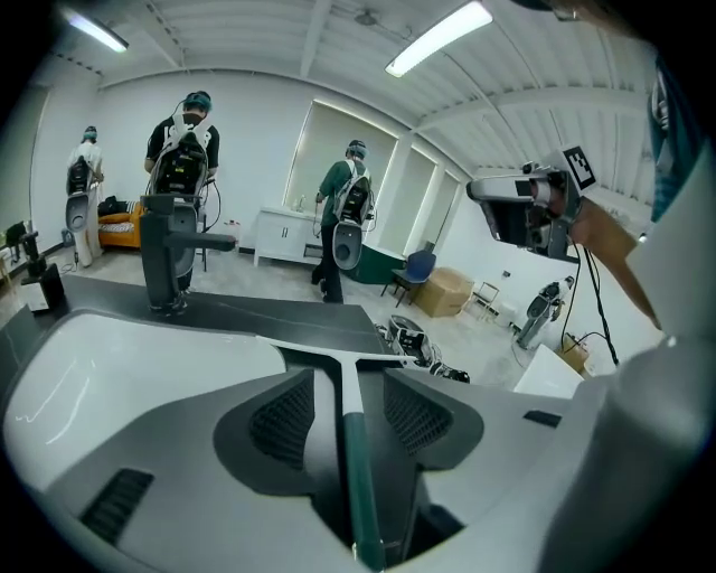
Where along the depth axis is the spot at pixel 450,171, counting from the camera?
~3.12 m

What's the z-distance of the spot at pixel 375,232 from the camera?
~3.21 m

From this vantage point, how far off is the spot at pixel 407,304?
~2.58 m

